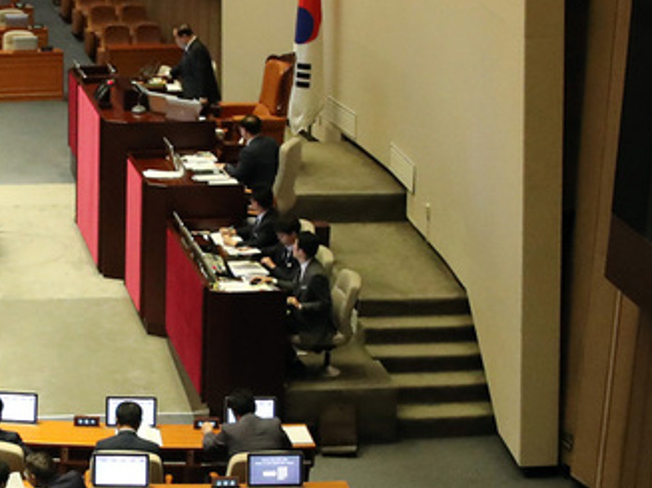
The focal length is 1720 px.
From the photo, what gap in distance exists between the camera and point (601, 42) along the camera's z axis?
10458 mm

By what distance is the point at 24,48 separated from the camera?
70.6 feet

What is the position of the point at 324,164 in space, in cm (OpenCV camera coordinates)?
(-2, -68, 1481)

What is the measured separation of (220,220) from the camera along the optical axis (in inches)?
514

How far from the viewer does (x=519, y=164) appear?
35.8 ft

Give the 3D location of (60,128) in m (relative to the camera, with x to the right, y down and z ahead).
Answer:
(-3.12, -1.36, 20.08)

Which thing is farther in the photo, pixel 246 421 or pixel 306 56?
pixel 306 56

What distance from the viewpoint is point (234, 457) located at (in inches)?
381

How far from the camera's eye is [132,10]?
23840 mm

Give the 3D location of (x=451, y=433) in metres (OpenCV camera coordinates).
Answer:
(0.86, 1.30, 11.96)

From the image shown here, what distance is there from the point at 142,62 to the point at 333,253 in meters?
8.89

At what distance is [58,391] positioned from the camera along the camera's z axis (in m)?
12.2

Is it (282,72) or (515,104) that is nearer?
(515,104)

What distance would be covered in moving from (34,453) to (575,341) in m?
3.51

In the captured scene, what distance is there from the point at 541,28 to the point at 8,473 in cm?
422

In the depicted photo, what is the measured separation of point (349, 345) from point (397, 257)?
3.72 ft

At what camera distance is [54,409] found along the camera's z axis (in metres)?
11.9

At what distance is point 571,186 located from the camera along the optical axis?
10944mm

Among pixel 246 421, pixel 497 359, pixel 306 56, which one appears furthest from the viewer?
pixel 306 56

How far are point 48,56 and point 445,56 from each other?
10120 mm

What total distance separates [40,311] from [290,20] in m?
4.76

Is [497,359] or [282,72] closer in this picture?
[497,359]

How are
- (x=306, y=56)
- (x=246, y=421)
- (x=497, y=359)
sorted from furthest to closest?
(x=306, y=56)
(x=497, y=359)
(x=246, y=421)
